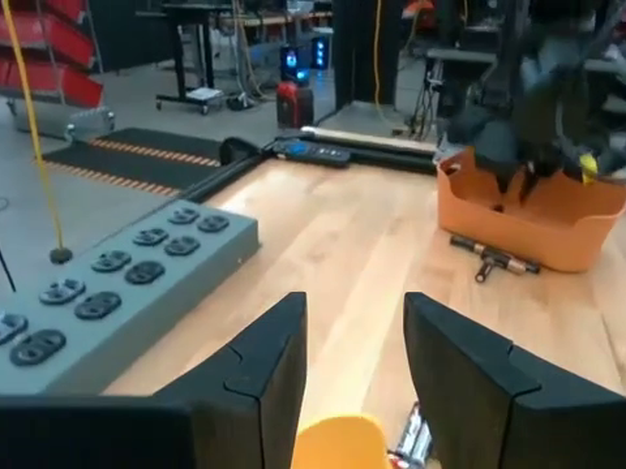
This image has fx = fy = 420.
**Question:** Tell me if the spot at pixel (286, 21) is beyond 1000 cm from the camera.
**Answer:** nope

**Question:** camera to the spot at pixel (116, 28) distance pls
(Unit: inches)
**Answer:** 170.1 in, roughly.

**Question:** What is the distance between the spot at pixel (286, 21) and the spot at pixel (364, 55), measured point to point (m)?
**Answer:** roughly 1.282 m

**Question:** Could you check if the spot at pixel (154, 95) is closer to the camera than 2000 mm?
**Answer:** nope

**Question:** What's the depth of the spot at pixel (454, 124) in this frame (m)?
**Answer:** The depth is 0.530 m.

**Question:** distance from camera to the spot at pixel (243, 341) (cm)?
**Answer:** Roughly 7.5 cm from the viewpoint.

